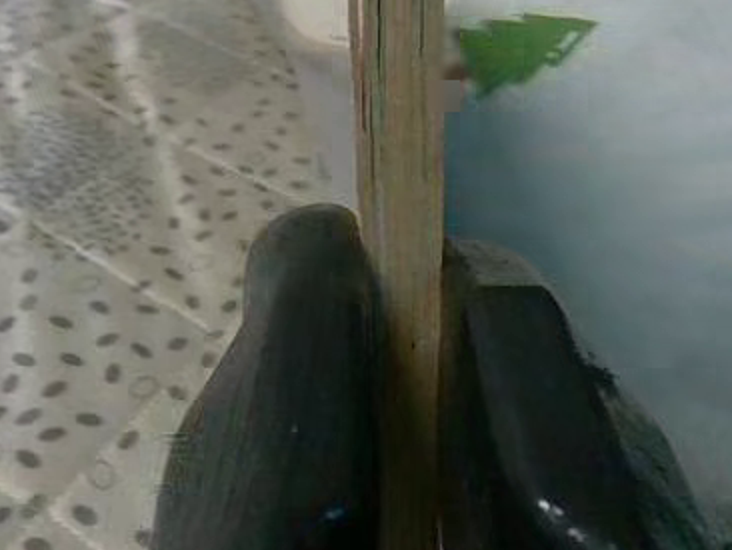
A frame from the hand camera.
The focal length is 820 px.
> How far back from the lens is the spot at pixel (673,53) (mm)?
About 260 millimetres.
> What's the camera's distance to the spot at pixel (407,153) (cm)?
About 8.5 centimetres.
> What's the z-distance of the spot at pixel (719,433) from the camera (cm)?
About 24.1 centimetres.
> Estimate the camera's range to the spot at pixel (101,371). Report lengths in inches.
About 11.5 inches.
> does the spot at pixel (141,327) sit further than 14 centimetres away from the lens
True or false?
True.
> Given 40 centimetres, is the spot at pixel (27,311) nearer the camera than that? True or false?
True.
